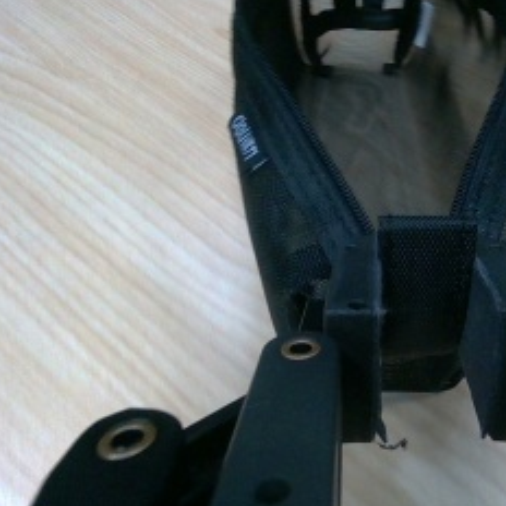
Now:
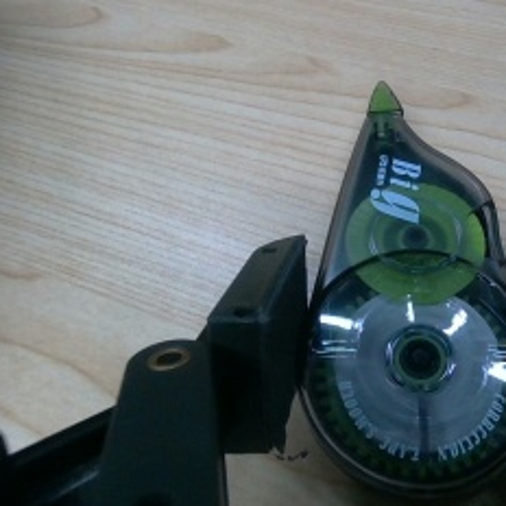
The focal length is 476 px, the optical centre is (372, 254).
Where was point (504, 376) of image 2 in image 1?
out of view
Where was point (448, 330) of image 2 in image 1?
out of view
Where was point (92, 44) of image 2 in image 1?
out of view
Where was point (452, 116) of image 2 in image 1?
out of view
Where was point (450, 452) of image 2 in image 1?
out of view
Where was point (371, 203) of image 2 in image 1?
out of view
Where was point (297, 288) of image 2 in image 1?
on the gripper
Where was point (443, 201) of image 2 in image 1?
out of view
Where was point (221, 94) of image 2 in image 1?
out of view
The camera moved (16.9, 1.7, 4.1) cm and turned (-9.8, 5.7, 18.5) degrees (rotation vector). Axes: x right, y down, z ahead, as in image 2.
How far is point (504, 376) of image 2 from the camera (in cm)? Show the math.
Match in image 1: out of view, so can't triangulate
Depth by eye ≈ 7.7 cm
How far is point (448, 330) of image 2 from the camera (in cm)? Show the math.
Match in image 1: out of view, so can't triangulate
Depth by eye ≈ 7.9 cm
